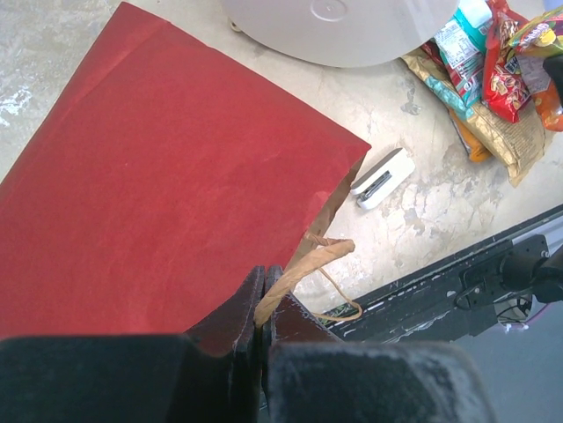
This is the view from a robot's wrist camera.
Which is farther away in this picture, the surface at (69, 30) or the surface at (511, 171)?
The surface at (511, 171)
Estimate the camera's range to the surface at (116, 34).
28.7 centimeters
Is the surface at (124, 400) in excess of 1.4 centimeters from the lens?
Yes
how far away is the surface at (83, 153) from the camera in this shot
25.4 centimeters
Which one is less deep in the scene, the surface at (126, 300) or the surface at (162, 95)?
The surface at (126, 300)
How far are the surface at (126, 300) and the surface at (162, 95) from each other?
15.6 centimeters
